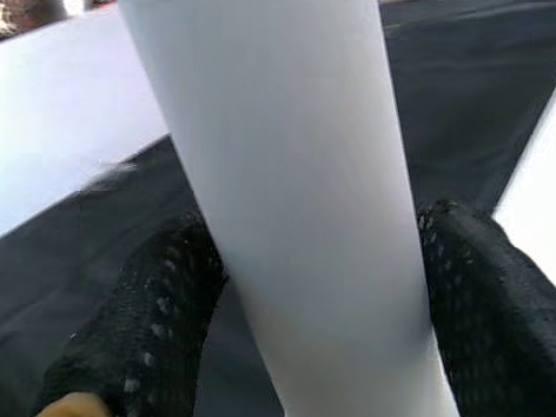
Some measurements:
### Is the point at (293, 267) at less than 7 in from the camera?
yes

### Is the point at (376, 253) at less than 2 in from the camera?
no

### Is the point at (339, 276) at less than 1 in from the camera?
no

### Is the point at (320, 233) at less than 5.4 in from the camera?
yes

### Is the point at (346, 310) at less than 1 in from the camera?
no

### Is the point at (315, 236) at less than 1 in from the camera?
no

